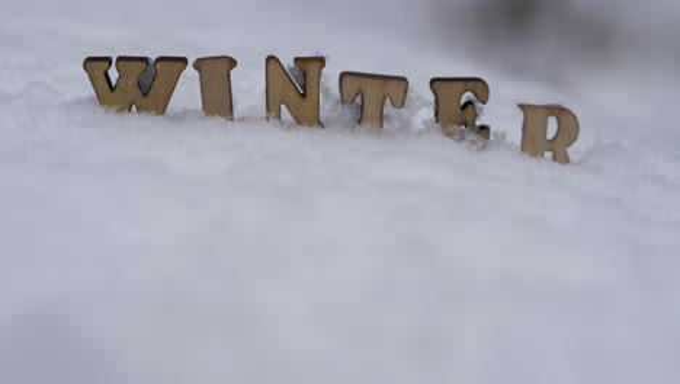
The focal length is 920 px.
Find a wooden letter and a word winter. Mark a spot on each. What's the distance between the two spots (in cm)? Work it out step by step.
Wooden letter: pixel (131, 82), depth ≈ 24.6 cm
Word winter: pixel (310, 95), depth ≈ 24.3 cm
Difference in the image plane ≈ 4.8 cm
Depth difference = 24.6 - 24.3 = 0.3 cm
Straight-line distance = sqrt(difference in the image plane^2 + depth difference^2) = sqrt(4.8^2 + 0.3^2) = 4.8 cm
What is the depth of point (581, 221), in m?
0.208
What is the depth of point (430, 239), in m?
0.197
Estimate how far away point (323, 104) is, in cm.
24.9
